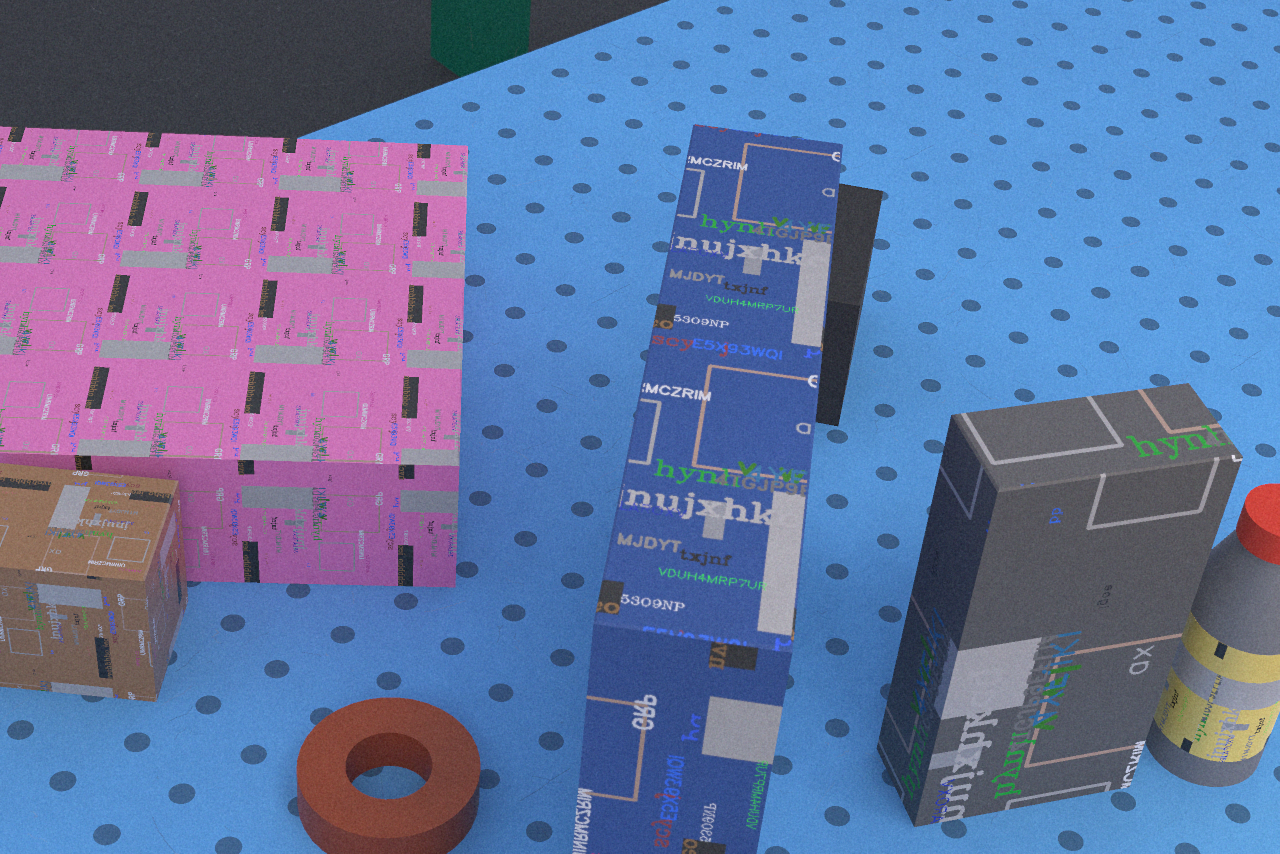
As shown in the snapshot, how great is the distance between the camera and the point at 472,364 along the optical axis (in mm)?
1011

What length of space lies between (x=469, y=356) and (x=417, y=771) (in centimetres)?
25.4

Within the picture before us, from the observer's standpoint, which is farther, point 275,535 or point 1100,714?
point 275,535

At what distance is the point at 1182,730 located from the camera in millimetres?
837

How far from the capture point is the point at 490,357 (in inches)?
39.98

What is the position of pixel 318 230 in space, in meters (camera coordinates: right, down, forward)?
(-0.143, -0.087, 0.964)

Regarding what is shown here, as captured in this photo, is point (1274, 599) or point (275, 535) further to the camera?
point (275, 535)

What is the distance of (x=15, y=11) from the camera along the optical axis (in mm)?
2625

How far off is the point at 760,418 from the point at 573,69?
57.3 centimetres

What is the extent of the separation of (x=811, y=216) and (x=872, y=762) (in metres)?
0.220

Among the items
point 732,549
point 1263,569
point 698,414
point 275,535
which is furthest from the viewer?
point 275,535

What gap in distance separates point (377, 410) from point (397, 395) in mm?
12

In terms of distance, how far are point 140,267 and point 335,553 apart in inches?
6.29

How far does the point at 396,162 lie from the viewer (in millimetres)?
1010

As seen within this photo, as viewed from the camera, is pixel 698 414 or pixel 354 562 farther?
pixel 354 562

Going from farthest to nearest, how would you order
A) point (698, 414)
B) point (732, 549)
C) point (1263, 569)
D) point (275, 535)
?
point (275, 535) > point (1263, 569) > point (698, 414) > point (732, 549)

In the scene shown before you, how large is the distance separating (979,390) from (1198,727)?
24.2cm

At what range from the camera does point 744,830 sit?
0.660m

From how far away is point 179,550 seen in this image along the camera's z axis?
85.2 centimetres

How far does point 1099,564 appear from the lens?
748 mm

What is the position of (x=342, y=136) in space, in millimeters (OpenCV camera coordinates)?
(-157, -154, 1147)

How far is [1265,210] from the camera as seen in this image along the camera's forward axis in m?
1.162

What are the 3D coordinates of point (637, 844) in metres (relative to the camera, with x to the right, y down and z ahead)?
(-0.001, 0.129, 0.671)
